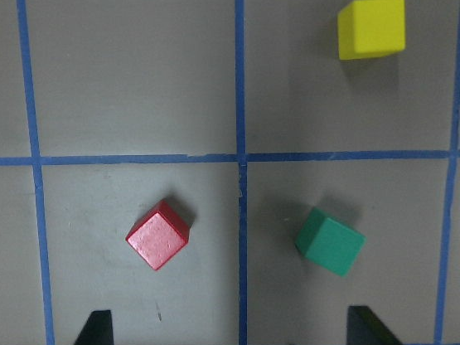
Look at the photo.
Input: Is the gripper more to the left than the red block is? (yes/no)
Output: no
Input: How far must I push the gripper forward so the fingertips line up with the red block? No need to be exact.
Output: 25 cm
